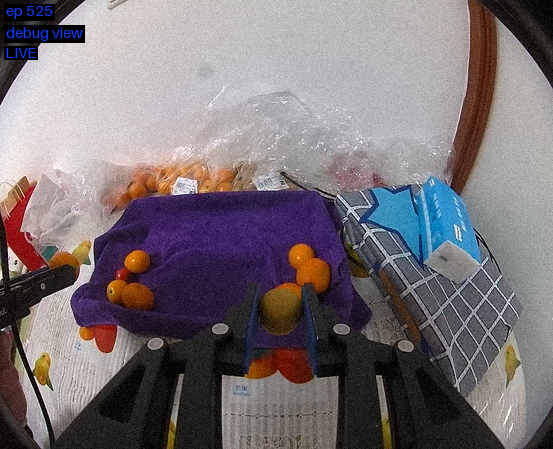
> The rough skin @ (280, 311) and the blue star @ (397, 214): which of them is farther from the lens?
blue star
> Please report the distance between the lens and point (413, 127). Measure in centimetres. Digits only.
37.6
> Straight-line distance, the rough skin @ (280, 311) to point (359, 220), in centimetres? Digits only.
19.4
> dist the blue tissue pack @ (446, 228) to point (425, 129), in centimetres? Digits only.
32.2
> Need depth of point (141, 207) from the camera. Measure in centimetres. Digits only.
31.3
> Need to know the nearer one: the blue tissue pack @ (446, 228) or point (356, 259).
blue tissue pack @ (446, 228)
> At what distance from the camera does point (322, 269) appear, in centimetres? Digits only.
22.3
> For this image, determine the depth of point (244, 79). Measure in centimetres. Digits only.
32.2
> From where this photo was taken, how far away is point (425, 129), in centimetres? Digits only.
37.3
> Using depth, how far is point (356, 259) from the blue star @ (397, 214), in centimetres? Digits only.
9.8
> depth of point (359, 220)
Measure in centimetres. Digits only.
25.9
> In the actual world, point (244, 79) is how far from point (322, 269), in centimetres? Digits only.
36.4
